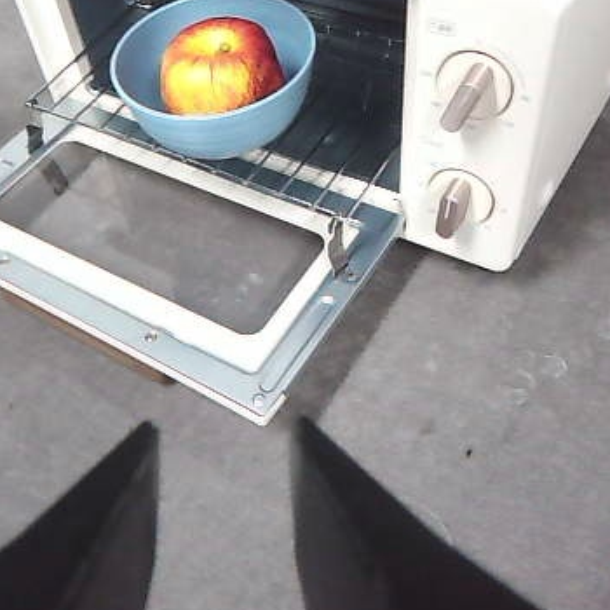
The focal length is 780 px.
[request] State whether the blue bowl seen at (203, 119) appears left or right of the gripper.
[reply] Left.
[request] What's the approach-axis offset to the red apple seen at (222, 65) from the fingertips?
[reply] 34.0 cm.
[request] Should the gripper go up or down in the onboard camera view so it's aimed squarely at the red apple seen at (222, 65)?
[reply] Up.
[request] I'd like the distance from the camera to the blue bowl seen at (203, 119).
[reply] 42.1 cm.
